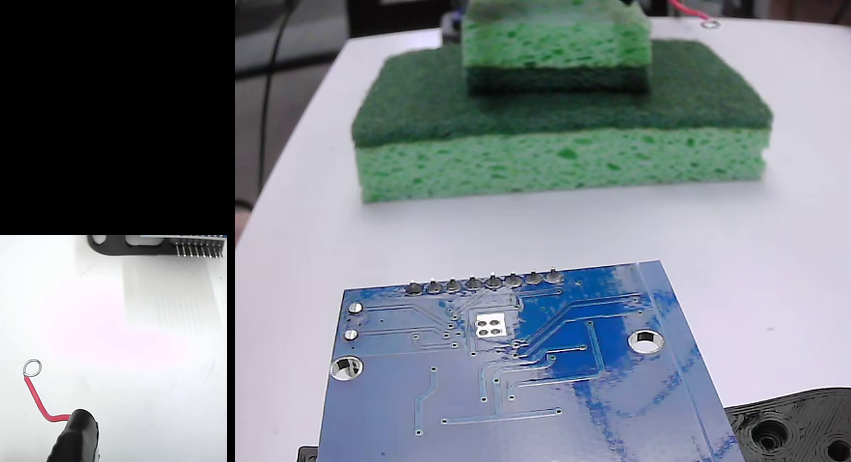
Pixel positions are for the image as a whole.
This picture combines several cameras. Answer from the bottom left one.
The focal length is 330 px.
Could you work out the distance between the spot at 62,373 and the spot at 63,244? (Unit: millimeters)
155 mm.

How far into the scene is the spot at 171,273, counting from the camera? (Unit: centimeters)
31.8 cm.

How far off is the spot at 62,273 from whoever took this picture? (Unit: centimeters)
32.4 cm.

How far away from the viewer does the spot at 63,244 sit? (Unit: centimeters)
34.4 cm.

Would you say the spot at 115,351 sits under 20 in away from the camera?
Yes.

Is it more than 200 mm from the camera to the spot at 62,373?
Yes.

